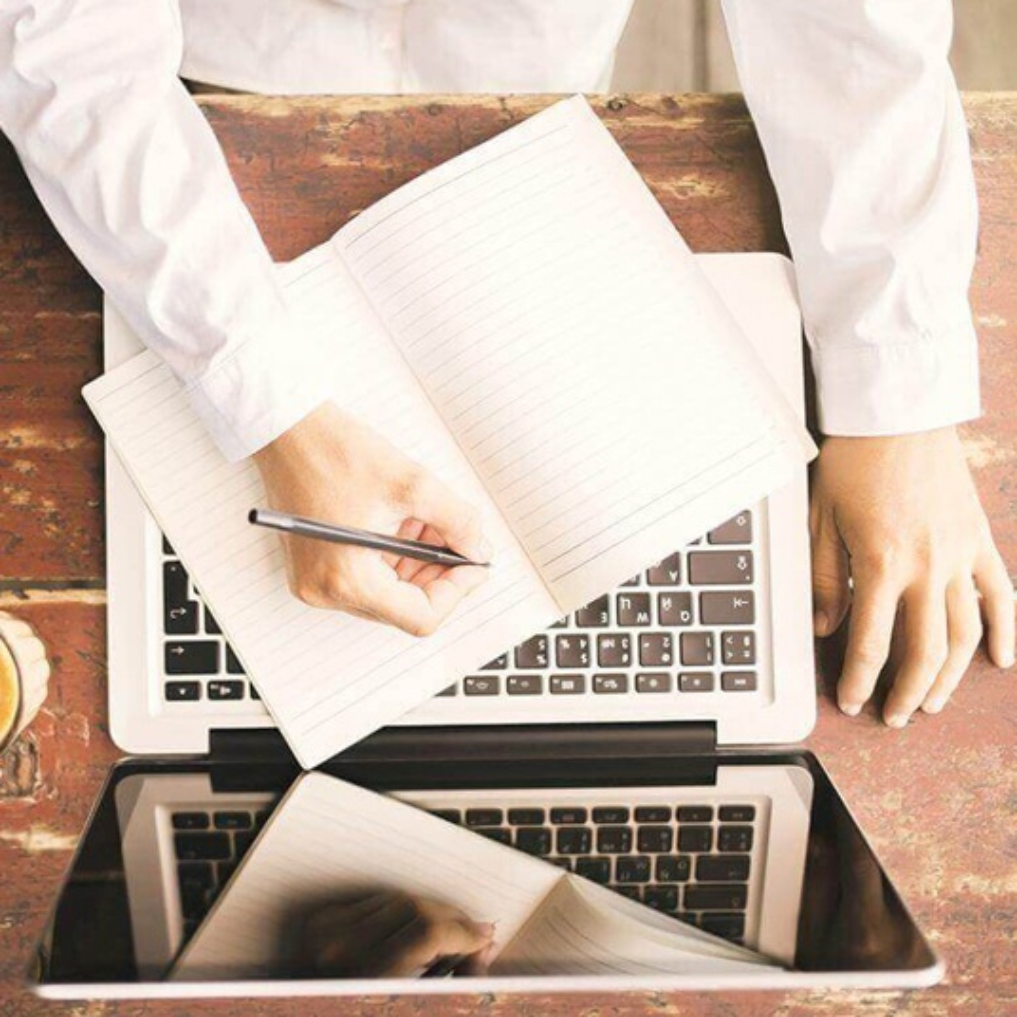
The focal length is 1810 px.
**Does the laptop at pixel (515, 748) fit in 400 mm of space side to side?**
Yep.

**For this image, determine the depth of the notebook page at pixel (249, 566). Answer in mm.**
Around 831 mm.

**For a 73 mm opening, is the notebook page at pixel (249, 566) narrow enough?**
Nope.

